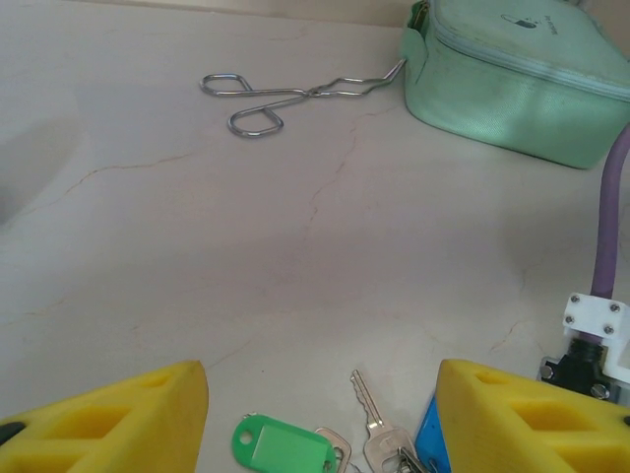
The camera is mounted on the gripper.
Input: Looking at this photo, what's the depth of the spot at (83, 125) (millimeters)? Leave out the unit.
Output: 297
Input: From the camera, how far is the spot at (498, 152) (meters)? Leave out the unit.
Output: 0.397
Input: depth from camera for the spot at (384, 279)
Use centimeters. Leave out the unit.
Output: 25.7
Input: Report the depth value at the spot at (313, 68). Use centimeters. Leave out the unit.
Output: 43.7
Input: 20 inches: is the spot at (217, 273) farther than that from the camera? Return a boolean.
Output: false
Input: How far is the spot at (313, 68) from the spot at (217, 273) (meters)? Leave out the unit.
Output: 0.299
